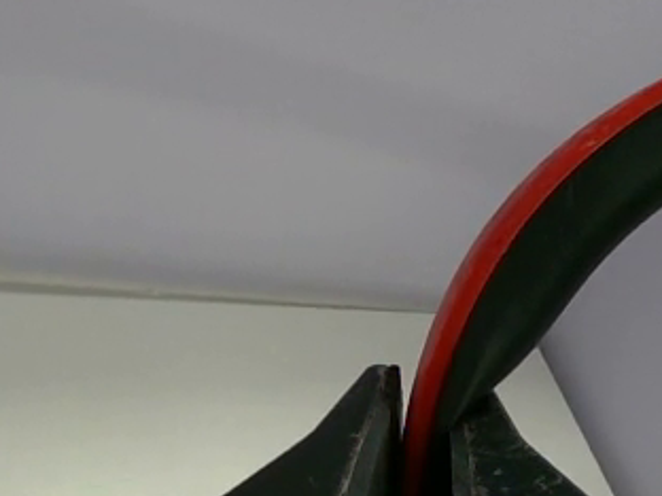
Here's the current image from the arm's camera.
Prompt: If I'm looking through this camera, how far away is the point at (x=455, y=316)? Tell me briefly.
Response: Estimated at 12 cm.

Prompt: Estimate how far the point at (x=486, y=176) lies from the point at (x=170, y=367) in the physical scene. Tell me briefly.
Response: About 37 cm apart.

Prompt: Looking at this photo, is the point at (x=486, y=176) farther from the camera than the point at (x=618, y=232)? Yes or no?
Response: yes

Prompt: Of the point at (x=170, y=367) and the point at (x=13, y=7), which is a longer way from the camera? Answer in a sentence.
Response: The point at (x=170, y=367) is further away.

